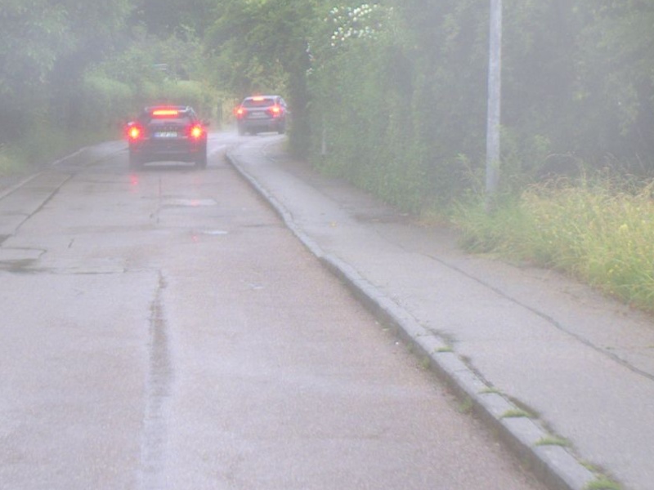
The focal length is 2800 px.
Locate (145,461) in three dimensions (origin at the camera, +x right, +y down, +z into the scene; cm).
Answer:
(-84, 99, 1288)

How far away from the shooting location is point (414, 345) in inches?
733

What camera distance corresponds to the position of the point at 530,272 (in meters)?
23.6

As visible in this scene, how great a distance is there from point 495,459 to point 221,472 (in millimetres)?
1245

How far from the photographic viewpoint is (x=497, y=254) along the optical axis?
87.1 feet

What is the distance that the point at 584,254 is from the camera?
24.2 meters

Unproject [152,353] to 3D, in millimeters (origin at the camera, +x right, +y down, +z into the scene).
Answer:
(-1131, 696, 18132)

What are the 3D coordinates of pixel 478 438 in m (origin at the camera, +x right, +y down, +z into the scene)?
(0.71, 0.91, 13.31)

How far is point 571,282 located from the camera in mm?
22481

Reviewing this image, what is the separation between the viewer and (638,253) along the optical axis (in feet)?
69.1

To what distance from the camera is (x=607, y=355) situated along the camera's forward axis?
16713 mm

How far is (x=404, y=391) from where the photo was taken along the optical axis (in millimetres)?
15808

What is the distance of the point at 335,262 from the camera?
92.5 feet
